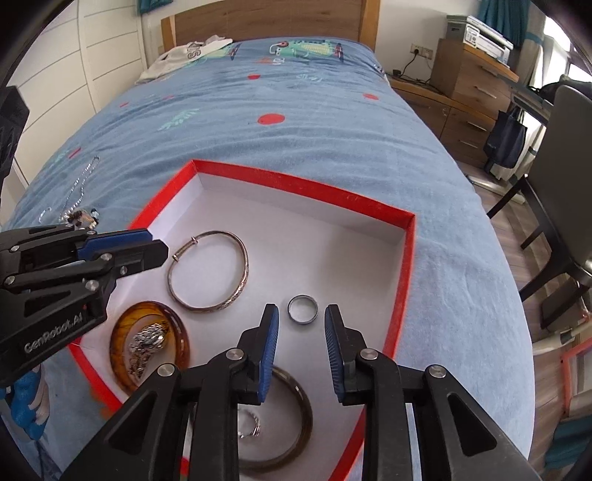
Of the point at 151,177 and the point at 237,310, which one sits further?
the point at 151,177

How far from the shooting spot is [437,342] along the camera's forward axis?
132 millimetres

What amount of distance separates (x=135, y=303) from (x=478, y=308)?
0.284m

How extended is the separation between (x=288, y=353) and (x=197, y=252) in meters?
0.108

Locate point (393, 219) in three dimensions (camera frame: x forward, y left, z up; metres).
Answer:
(0.154, -0.066, 0.024)

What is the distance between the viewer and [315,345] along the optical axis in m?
0.135

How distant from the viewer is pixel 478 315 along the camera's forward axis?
5.61 inches

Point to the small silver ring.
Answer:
[302,310]

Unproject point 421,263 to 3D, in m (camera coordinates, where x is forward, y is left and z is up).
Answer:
(0.168, -0.099, -0.009)

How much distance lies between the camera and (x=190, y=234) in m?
0.185

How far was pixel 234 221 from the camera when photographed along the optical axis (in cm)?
19.1

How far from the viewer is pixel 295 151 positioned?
254 mm

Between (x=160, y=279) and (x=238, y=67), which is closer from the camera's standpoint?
(x=160, y=279)

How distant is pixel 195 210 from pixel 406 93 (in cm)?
138.7

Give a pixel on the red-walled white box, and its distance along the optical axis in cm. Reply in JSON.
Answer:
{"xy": [405, 266], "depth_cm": 13.0}

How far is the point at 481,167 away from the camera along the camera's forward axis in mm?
1206

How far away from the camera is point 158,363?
0.122 m

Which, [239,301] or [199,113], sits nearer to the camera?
[239,301]
